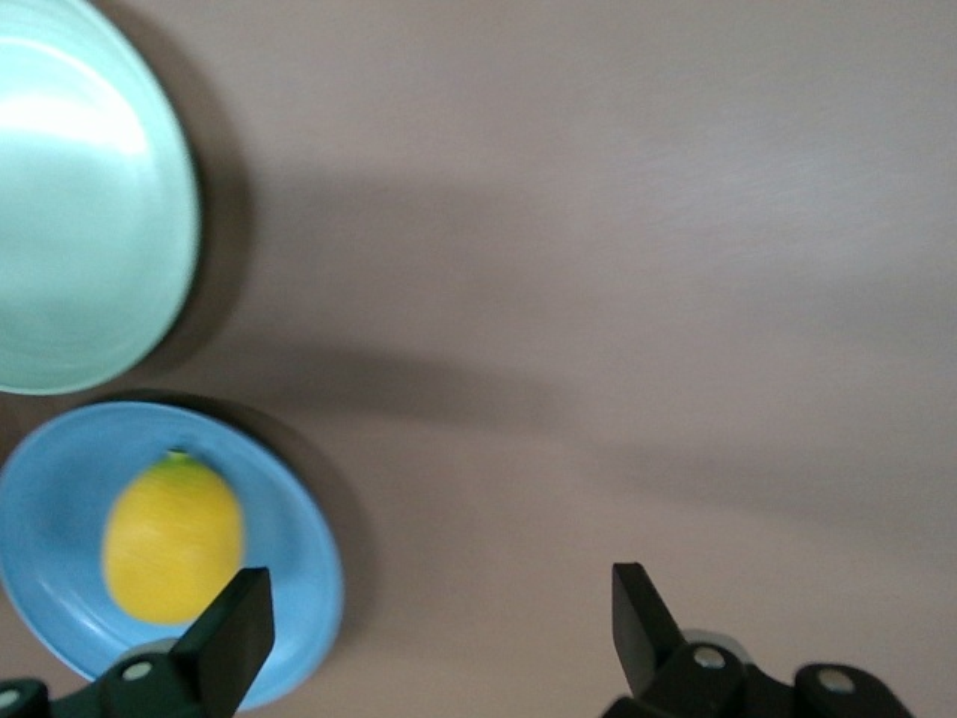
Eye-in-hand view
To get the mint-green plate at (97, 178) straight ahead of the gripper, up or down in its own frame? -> Up
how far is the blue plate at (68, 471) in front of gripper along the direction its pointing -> 15.5 cm
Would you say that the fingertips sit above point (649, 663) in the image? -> Yes
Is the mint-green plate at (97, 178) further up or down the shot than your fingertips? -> Up
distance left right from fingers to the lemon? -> Left by 13.5 cm
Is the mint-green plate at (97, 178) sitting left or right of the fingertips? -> Left
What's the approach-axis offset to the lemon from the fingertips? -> 10.8 cm
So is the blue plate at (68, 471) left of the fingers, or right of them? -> Left
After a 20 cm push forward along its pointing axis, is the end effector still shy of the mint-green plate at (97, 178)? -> No
